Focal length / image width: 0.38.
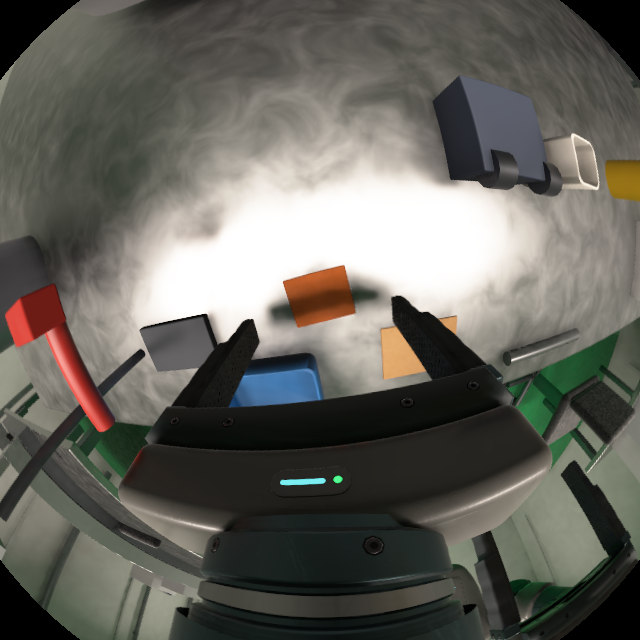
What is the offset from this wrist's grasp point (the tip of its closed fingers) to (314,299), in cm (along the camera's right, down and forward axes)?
(-0.8, -2.0, 2.0)

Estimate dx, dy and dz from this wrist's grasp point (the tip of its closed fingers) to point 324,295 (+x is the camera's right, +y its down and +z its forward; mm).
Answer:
(1, -23, 18)

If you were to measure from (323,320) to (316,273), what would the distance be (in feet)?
0.154

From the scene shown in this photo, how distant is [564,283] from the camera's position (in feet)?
0.709

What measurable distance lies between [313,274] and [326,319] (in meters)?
0.046

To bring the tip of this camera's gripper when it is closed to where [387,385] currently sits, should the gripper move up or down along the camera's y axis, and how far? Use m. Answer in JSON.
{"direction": "down", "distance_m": 0.077}

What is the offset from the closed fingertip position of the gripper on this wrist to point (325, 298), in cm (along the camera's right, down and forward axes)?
(0.2, -2.0, 1.9)

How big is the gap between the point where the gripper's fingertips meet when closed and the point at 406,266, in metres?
0.096

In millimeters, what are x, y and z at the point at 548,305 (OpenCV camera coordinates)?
(320, -20, 229)

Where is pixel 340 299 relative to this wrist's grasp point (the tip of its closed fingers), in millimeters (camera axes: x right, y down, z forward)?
(17, -20, 20)

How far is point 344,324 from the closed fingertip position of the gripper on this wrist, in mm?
39

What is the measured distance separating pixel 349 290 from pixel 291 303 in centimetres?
5.7

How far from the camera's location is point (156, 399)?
0.944 ft

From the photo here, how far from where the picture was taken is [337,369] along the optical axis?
0.261m

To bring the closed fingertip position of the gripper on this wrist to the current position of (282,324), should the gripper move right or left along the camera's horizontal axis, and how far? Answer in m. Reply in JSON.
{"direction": "left", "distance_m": 0.041}

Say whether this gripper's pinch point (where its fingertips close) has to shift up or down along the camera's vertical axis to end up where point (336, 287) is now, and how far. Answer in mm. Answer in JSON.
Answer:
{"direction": "up", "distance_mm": 30}

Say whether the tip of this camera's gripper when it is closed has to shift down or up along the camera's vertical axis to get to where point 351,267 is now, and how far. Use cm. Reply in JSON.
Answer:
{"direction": "up", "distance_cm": 4.9}

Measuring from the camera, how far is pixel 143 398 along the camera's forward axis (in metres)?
0.289

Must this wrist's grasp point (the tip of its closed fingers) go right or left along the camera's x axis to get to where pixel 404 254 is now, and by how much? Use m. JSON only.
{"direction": "right", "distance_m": 0.077}

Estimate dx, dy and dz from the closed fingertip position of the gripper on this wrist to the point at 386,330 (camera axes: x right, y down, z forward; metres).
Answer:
(0.065, 0.011, 0.032)
